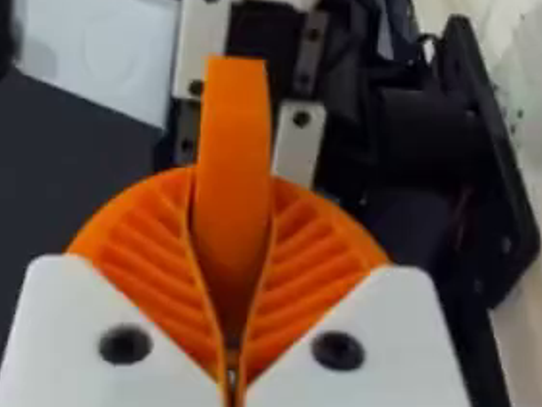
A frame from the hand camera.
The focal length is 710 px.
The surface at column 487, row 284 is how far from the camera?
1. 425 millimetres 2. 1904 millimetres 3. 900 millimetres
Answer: 1. 425 millimetres
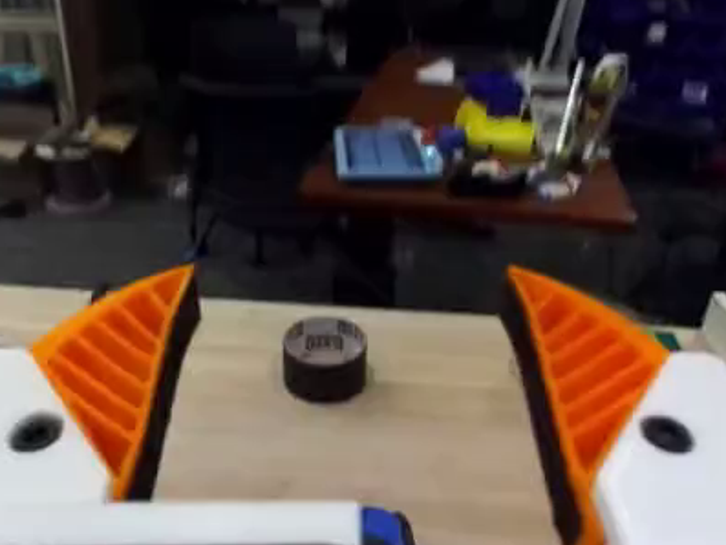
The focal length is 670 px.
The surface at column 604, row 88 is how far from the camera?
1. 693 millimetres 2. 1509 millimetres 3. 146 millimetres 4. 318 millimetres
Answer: 2. 1509 millimetres
